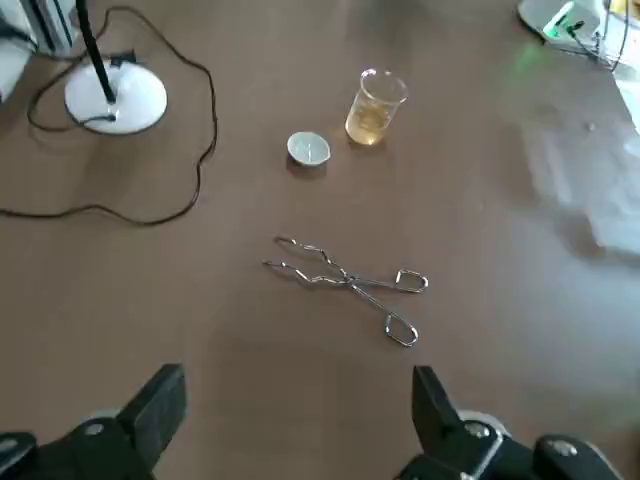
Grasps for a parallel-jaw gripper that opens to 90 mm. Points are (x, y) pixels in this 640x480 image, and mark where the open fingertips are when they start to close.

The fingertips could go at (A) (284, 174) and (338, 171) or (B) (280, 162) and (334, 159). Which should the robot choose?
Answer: B

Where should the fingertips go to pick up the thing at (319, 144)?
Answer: [[280, 146], [333, 163]]

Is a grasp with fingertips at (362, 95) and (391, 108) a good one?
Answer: No

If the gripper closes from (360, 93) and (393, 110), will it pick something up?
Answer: No

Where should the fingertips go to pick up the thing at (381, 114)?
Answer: [[351, 89], [402, 113]]

